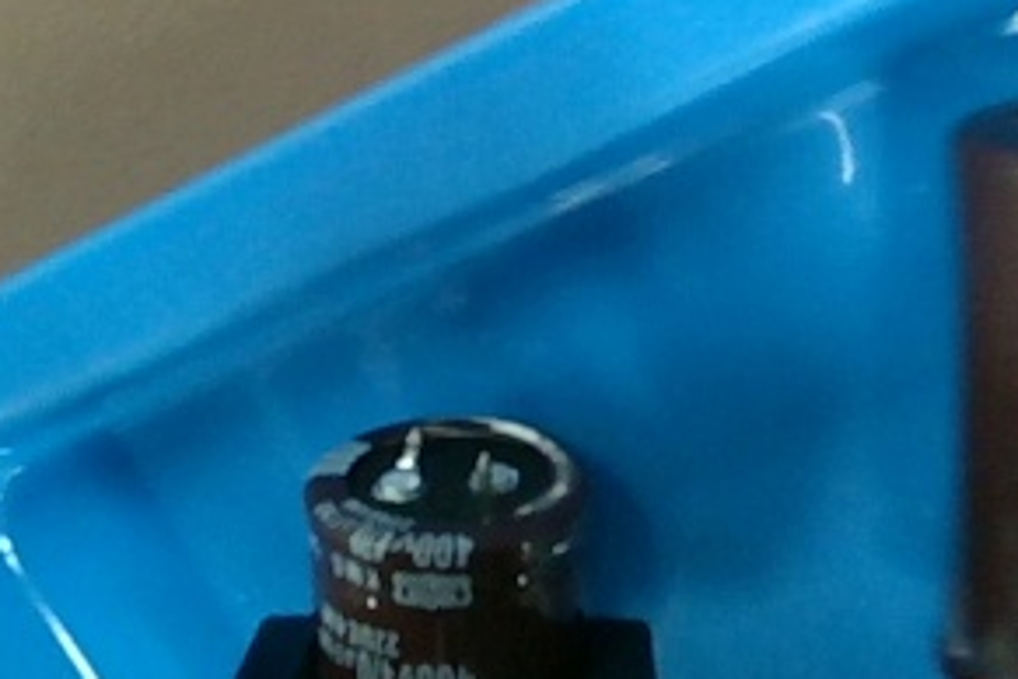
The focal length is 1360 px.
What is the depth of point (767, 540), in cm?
16.1
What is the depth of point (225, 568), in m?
0.173
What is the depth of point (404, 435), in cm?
14.9
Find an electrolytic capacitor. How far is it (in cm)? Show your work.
Location: (442, 659)
Endpoints: (320, 665), (578, 665)
Size in pixels = 578 - 320 = 258 px
Real size ≈ 2.7 cm
Depth = focal length · real size / size in pixels = 1360 · 2.7 / 258 = 14.2 cm
